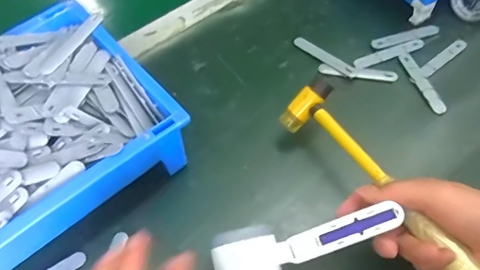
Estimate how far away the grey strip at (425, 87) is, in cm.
49.1
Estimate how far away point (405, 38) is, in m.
0.53
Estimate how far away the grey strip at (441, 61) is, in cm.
50.5
